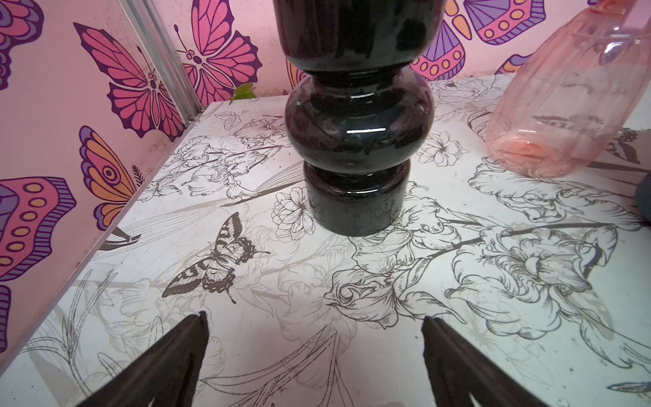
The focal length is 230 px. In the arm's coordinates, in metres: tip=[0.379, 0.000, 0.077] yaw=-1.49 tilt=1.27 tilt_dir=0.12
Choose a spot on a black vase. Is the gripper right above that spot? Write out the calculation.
Black vase: pixel (356, 141)
Spot straight below the gripper: (328, 369)
Offset right in the image ≈ 0.029 m
Offset up in the image ≈ 0.089 m
Image right, in the arm's axes = (cos(yaw), sin(yaw)) = (cos(-1.49), sin(-1.49)) = (0.081, -0.997)
Image up, in the arm's axes = (-sin(yaw), cos(yaw)) = (0.997, 0.081)
Move = offset right × image right + offset up × image up = 0.029 × (0.081, -0.997) + 0.089 × (0.997, 0.081) = (0.091, -0.022) m
Target = tip + move = (0.379, 0.000) + (0.091, -0.022) = (0.470, -0.022) m
Length of the move = √(0.091² + (-0.022)²) = 0.094 m
Lined up (within 0.02 m)? 0.094 ≥ 0.02, so no
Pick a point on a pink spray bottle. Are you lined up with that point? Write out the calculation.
Pink spray bottle: pixel (564, 105)
Spot straight below the gripper: (328, 369)
Offset right in the image ≈ 0.199 m
Offset up in the image ≈ 0.142 m
Image right, in the arm's axes = (cos(yaw), sin(yaw)) = (cos(-1.49), sin(-1.49)) = (0.081, -0.997)
Image up, in the arm's axes = (-sin(yaw), cos(yaw)) = (0.997, 0.081)
Move = offset right × image right + offset up × image up = 0.199 × (0.081, -0.997) + 0.142 × (0.997, 0.081) = (0.158, -0.187) m
Target = tip + move = (0.379, 0.000) + (0.158, -0.187) = (0.537, -0.187) m
Length of the move = √(0.158² + (-0.187)²) = 0.245 m
Lined up (within 0.02 m)? 0.245 ≥ 0.02, so no
